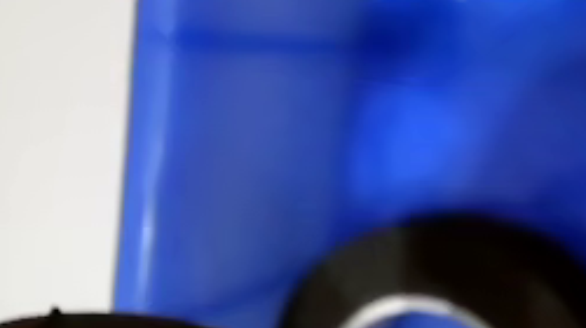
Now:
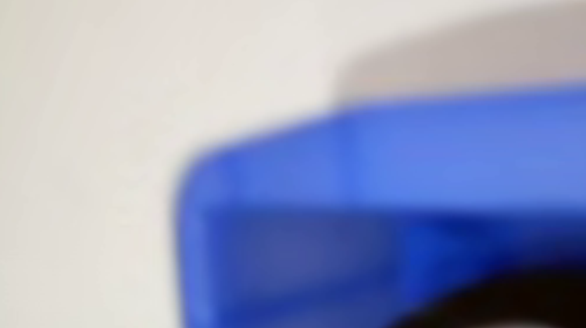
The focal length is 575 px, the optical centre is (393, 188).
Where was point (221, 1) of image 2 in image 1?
out of view
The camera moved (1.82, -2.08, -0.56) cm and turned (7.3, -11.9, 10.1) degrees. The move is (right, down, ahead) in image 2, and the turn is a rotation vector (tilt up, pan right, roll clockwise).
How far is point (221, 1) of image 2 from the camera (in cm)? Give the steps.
Match in image 1: out of view, so can't triangulate
Depth ≈ 19.8 cm
